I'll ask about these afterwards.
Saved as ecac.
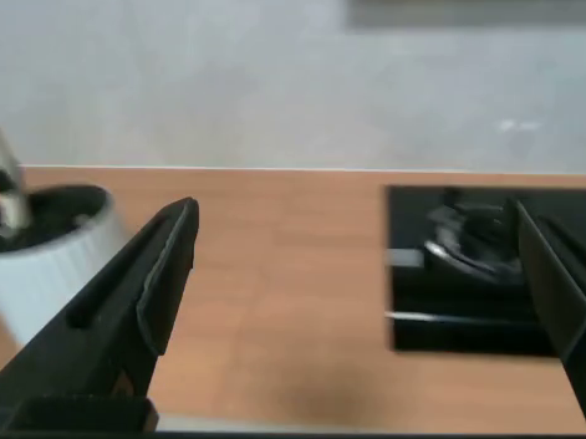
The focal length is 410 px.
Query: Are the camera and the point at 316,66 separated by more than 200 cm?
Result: no
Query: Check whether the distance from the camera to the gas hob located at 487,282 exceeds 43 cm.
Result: yes
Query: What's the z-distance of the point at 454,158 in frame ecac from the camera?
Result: Depth: 86.0 cm.
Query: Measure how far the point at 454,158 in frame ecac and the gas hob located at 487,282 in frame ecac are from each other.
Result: Estimated: 36.6 cm.
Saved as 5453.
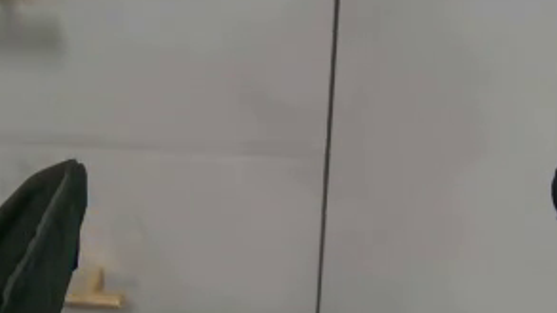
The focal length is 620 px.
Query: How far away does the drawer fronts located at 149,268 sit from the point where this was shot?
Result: Approximately 40.5 cm.
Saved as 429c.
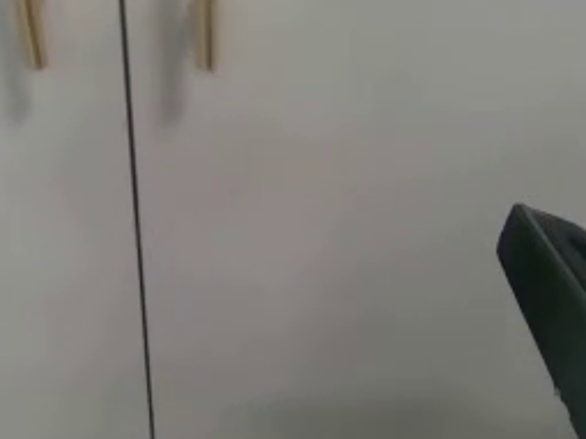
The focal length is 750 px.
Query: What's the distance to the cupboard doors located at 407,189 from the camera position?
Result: 44.8 cm from the camera.
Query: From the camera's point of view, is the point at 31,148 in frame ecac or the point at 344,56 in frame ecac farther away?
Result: The point at 31,148 in frame ecac, I'd say.
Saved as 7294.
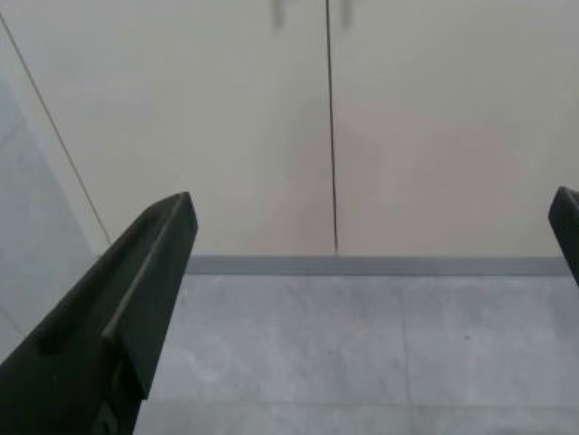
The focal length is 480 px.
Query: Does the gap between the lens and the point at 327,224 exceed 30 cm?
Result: yes
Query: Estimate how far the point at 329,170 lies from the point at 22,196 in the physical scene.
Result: Looks like 45.6 cm.
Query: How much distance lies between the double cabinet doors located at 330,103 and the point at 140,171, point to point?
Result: That's roughly 32.9 cm.
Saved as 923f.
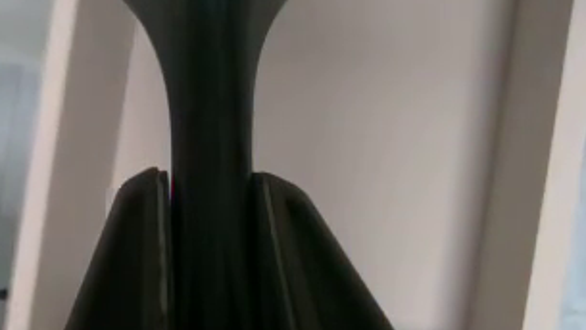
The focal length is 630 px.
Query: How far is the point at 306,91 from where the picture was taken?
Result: Roughly 58.8 cm from the viewpoint.
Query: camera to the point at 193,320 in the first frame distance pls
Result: The camera is 56.6 cm from the point at 193,320 in the first frame.
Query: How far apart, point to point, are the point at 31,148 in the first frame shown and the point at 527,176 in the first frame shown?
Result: Around 116.7 cm, point to point.
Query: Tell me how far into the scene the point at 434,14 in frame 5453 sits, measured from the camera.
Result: I'd estimate 27.9 cm.
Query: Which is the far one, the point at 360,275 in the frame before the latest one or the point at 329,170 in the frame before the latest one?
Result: The point at 360,275 in the frame before the latest one is further away.
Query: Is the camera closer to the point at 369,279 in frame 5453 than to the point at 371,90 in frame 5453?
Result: no
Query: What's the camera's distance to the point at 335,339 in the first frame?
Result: I'd say 52.0 cm.
